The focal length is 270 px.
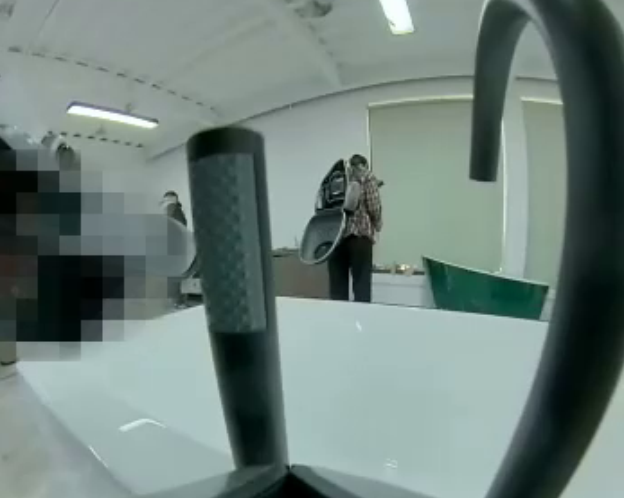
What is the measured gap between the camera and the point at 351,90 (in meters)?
3.510

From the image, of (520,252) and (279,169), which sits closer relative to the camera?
(520,252)

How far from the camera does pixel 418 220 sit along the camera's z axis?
329.8cm

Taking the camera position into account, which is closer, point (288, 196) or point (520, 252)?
point (520, 252)

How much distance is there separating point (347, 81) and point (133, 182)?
371.5 cm

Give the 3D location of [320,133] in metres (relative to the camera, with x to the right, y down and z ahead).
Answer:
(0.129, -1.527, 3.660)

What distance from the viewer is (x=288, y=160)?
382.3cm

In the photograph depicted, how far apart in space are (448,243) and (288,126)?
8.478 feet

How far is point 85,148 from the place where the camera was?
3.566 m

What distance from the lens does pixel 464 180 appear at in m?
3.102

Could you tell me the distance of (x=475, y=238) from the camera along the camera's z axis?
9.942 feet

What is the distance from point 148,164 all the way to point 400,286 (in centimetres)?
467.2

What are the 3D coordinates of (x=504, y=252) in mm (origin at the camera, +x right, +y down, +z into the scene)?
(2199, -68, 2862)

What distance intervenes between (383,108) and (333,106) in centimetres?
63.4

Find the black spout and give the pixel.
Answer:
(606, 231)

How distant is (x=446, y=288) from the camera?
2468mm

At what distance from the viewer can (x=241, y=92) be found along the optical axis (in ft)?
10.748
